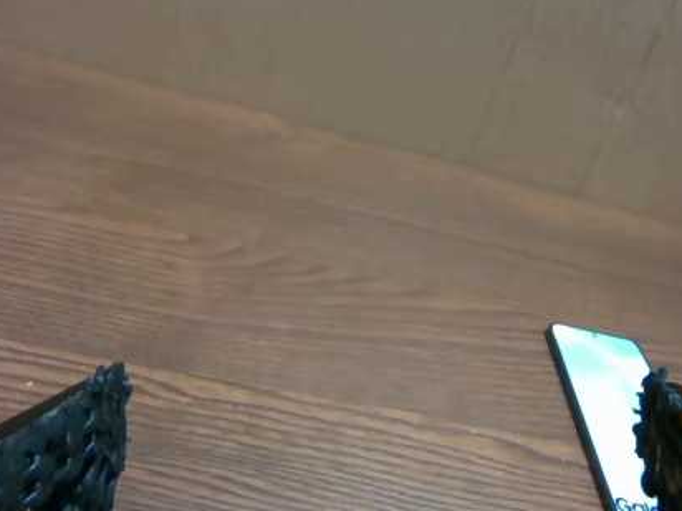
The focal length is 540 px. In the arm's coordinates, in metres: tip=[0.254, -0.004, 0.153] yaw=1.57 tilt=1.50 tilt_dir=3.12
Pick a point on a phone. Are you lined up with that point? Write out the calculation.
Phone: at (603, 367)
Spot straight below the gripper: below the picture
Offset right in the picture ≈ 0.209 m
Offset up in the picture ≈ 0.207 m
Picture right, in the arm's axes = (cos(yaw), sin(yaw)) = (cos(1.57), sin(1.57)) = (0.001, 1.000)
Picture up, in the arm's axes = (-sin(yaw), cos(yaw)) = (-1.000, 0.001)
Move = offset right · picture right + offset up · picture up = 0.209 · (0.001, 1.000) + 0.207 · (-1.000, 0.001) = (-0.207, 0.209) m
Target = tip + move = (0.254, -0.004) + (-0.207, 0.209) = (0.047, 0.205) m
Length of the move = √((-0.207)² + 0.209²) = 0.294 m
Lined up (within 0.02 m)? 0.294 ≥ 0.02, so no
